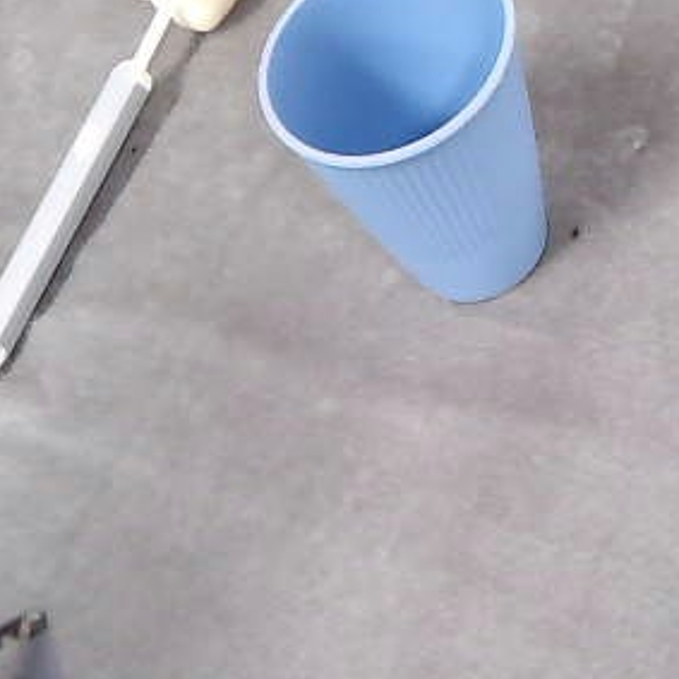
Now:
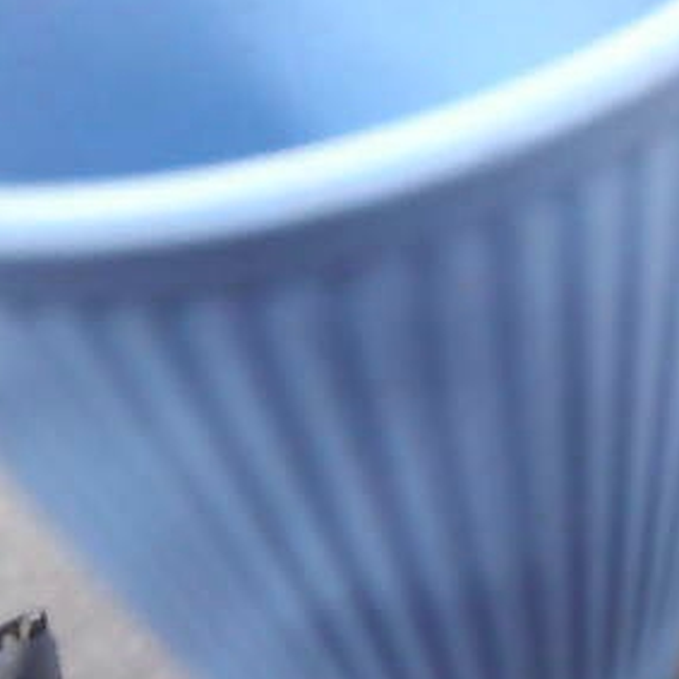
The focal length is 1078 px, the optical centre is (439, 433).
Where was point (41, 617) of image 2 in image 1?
on the gripper
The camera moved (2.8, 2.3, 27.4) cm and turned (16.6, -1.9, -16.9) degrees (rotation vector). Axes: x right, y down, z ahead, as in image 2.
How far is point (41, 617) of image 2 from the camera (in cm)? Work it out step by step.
Same point in image 1: it moves with the camera, so can't triangulate
Depth by eye ≈ 12.8 cm
